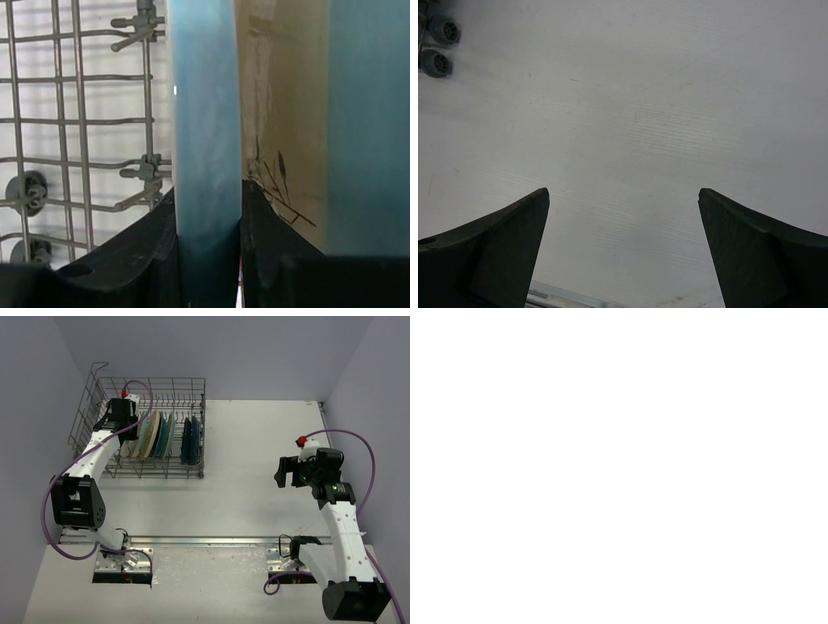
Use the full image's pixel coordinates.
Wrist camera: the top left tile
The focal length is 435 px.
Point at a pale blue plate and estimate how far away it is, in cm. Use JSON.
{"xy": [204, 70], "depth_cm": 8.9}
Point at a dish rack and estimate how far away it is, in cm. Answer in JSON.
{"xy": [43, 82], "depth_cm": 31.1}
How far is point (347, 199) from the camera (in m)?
0.128
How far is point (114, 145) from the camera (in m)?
0.320
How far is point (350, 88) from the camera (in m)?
0.122
